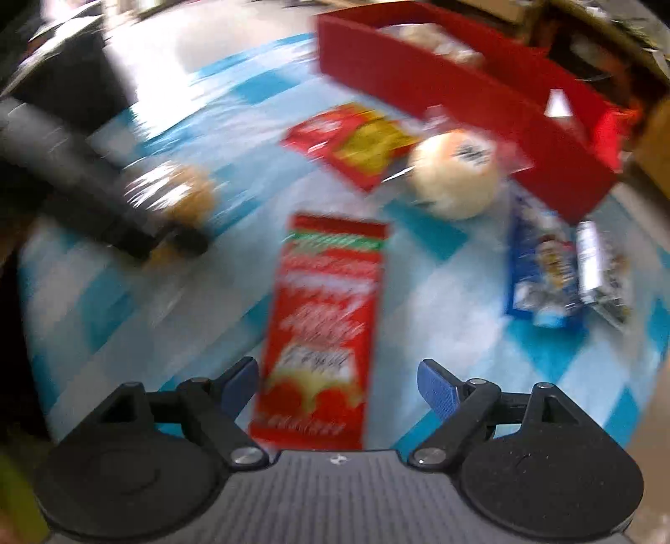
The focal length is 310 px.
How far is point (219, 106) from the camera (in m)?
0.25
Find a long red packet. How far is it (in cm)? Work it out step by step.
Location: (322, 330)
Edges: (267, 327), (372, 340)
Size in pixels = √((372 − 267)² + (340 − 327)²) = 106 px
Actual size ≈ 5.4 cm
Distance from the camera = focal length × actual size / size in pixels = 310 × 5.4 / 106 = 15.8 cm
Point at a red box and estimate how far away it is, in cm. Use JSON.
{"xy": [460, 96], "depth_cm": 18.2}
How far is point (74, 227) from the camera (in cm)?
7.5
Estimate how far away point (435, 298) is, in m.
0.18
